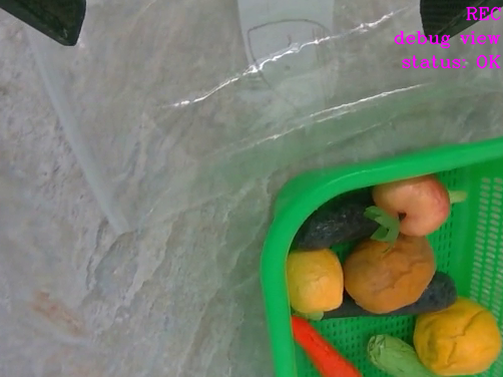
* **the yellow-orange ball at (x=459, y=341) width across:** 82 mm.
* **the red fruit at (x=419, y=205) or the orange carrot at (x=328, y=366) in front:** The red fruit.
